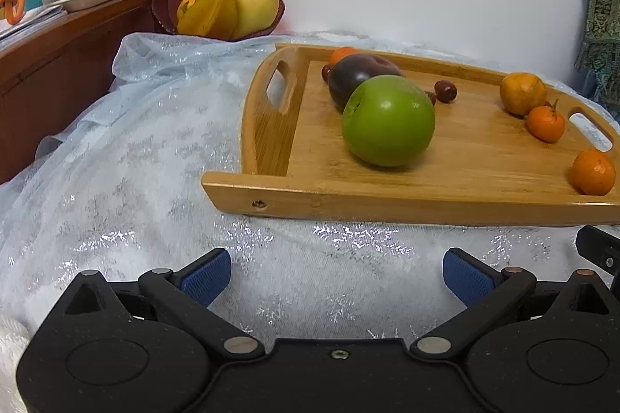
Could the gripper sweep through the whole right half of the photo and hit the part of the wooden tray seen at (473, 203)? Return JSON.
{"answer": "yes"}
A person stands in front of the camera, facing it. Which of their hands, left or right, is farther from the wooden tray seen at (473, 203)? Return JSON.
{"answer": "right"}
